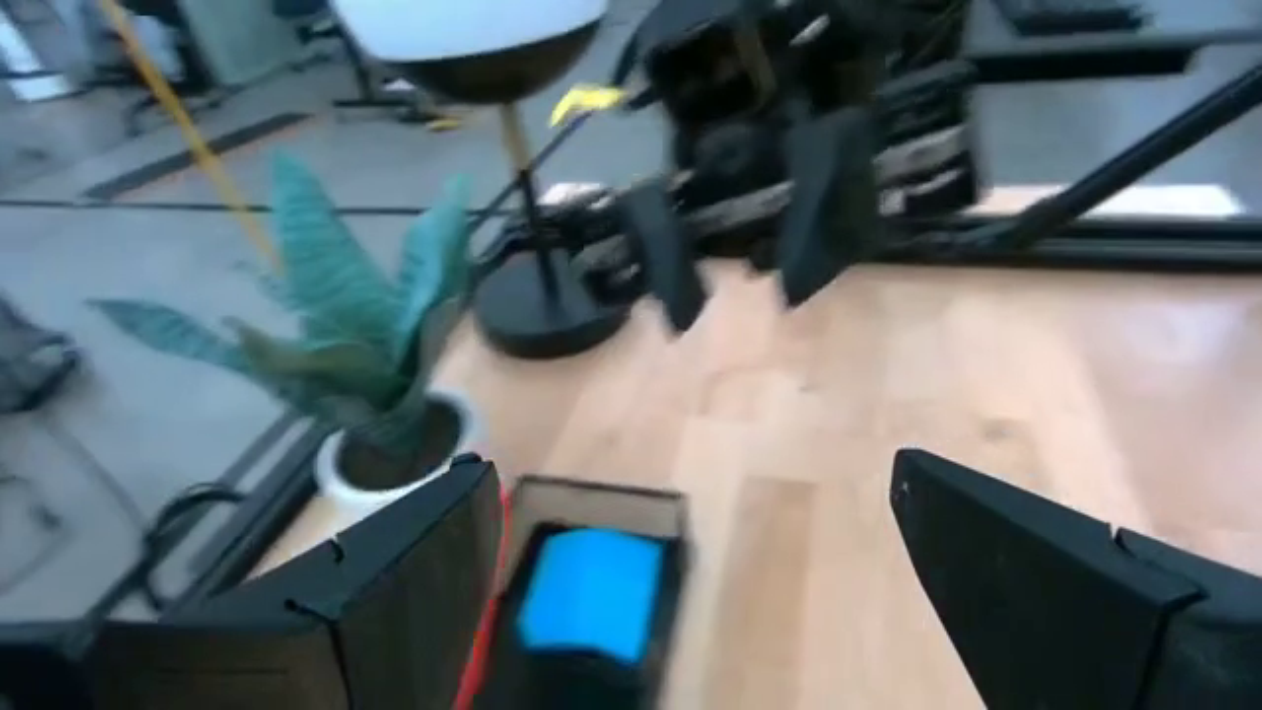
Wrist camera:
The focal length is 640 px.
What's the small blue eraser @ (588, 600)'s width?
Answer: 7.2 centimetres.
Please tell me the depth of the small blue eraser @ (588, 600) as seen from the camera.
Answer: 34.5 centimetres.
